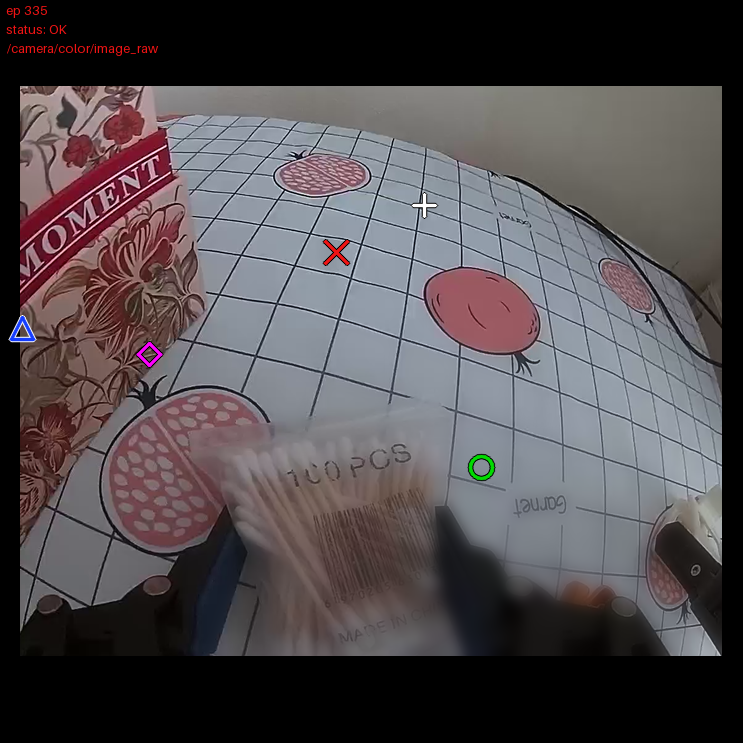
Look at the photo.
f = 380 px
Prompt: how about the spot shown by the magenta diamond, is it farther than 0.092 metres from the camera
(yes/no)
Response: yes

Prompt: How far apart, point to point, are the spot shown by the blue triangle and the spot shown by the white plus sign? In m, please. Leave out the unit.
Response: 0.241

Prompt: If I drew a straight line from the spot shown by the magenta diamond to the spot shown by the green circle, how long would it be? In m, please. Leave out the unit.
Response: 0.145

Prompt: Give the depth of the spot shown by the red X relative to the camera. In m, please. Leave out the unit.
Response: 0.198

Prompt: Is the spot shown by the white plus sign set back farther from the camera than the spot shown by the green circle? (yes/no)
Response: yes

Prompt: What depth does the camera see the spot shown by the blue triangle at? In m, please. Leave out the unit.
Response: 0.069

